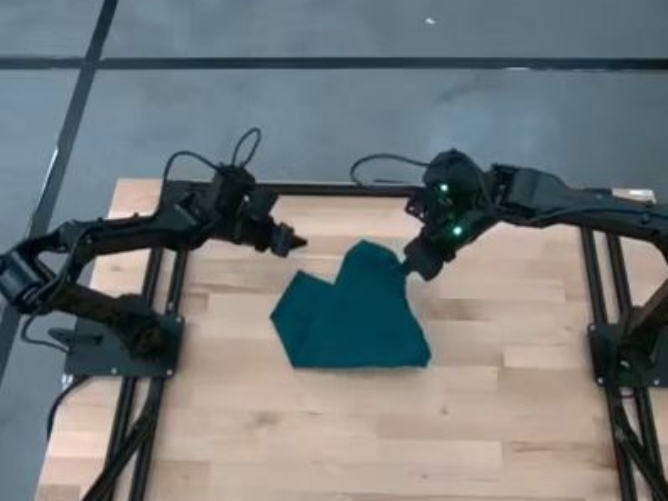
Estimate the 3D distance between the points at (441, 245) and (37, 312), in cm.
56.5
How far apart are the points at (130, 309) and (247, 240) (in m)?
0.226
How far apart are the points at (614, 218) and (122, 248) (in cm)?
67.7
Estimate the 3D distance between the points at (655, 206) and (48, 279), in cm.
77.9
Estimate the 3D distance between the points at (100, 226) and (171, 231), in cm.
11.0
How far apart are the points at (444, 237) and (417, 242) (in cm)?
5.6
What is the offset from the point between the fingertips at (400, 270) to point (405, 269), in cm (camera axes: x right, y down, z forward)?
0.8, -0.3, -1.5
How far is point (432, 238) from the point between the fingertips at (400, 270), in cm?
9.7
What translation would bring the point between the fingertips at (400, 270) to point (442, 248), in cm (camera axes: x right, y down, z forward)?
6.1, -3.2, -7.3
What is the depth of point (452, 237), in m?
0.808
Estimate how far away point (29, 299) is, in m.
0.673
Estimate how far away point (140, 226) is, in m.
0.793
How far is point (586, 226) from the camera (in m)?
0.713
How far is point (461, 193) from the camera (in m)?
0.752
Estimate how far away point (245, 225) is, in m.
0.951
